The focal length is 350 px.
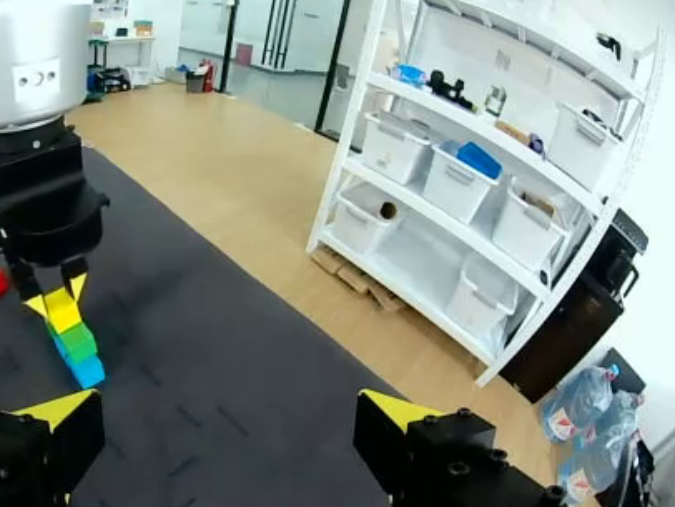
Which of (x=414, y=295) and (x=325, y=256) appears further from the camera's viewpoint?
(x=325, y=256)

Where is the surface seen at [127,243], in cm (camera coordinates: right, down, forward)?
(-32.2, -1.9, 47.5)

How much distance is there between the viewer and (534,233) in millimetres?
1220

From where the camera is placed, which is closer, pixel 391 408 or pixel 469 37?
pixel 391 408

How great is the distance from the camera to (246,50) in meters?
3.50

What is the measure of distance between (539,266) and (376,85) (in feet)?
3.23

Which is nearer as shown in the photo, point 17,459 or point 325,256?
point 17,459

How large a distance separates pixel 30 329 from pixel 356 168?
54.89 inches

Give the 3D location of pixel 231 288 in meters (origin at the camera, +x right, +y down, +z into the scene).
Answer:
(-0.149, 0.050, 0.481)

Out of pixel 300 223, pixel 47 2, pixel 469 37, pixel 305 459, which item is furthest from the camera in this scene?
pixel 300 223

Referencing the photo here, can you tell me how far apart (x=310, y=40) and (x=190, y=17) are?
183.2cm

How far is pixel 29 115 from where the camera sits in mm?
129

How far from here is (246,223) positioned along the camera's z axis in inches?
75.09

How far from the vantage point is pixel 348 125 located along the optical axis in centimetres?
148.1

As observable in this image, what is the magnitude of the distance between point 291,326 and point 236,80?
162.07 inches

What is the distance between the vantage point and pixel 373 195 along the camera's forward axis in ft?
5.43

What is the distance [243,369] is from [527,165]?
1.62 metres

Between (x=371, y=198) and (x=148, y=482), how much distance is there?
1.53 metres

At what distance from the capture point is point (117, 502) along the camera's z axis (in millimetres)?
211

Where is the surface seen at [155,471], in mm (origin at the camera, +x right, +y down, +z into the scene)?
(-159, 210, 253)

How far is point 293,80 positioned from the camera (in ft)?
11.35

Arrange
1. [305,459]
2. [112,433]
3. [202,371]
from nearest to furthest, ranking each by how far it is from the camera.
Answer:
1. [112,433]
2. [305,459]
3. [202,371]

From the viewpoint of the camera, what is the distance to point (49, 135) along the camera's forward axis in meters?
0.16
